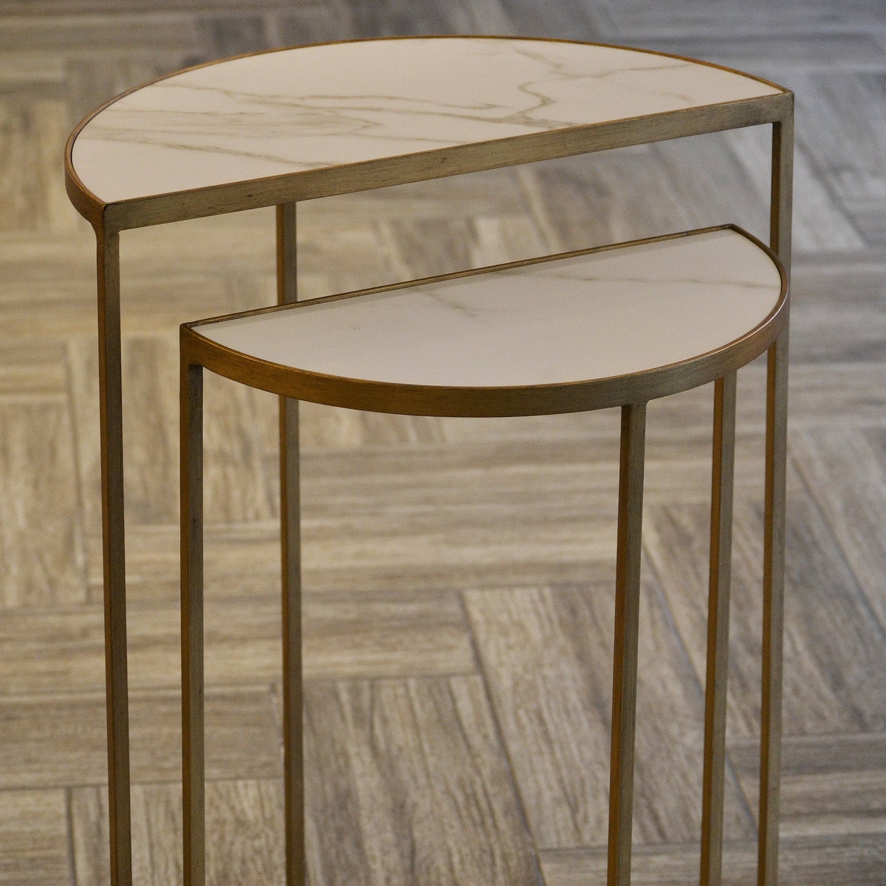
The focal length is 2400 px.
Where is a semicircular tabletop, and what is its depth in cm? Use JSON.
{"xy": [373, 106], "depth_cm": 140.6}
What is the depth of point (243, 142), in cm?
134.1
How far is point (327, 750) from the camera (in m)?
1.874
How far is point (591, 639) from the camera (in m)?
2.016
